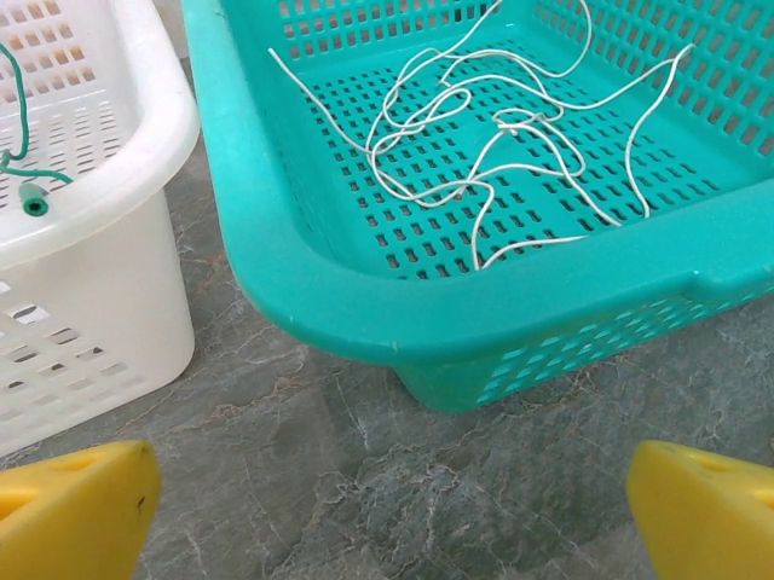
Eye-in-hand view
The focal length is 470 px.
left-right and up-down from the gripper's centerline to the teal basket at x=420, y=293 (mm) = right 4 and up 43
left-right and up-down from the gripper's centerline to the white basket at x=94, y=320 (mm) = left 84 and up 6
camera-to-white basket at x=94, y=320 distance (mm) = 132
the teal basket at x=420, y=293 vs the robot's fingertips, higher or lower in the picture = higher
